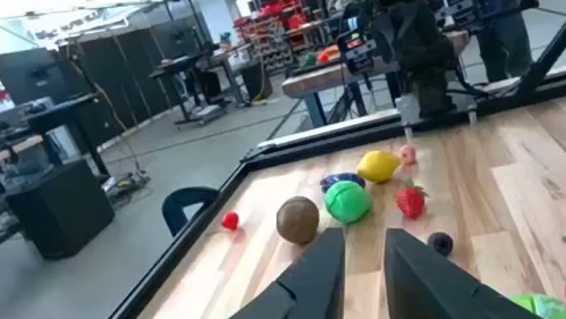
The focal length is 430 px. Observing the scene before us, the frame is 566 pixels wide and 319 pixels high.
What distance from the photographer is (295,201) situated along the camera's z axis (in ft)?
1.642

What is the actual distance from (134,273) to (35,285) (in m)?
0.875

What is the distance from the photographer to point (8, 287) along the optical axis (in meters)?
3.165

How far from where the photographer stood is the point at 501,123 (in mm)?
620

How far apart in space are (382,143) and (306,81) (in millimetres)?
1112

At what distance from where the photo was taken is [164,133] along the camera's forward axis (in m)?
5.625

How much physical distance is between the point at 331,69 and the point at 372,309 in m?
1.522

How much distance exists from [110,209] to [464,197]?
3670 mm

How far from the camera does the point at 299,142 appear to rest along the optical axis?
0.847 metres

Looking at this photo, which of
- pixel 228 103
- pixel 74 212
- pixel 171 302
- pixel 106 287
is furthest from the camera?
pixel 228 103

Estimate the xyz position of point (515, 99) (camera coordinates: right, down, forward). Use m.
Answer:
(0.376, -0.097, 0.658)

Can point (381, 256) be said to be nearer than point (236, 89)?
Yes

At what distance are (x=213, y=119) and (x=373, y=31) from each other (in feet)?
17.216

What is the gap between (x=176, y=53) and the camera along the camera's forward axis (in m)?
5.411

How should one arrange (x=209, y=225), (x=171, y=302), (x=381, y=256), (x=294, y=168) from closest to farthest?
(x=381, y=256), (x=171, y=302), (x=209, y=225), (x=294, y=168)

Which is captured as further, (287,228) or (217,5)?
(217,5)

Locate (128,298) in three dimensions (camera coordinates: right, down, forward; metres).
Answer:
(-0.171, 0.157, 0.497)

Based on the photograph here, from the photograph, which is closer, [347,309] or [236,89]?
[347,309]

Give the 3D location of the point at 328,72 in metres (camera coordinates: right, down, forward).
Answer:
(0.192, -0.356, 1.760)

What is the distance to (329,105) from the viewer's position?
2023 millimetres

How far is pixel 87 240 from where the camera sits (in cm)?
341.6

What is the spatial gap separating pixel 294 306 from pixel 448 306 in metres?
0.024

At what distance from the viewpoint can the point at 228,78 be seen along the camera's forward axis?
542.2 cm
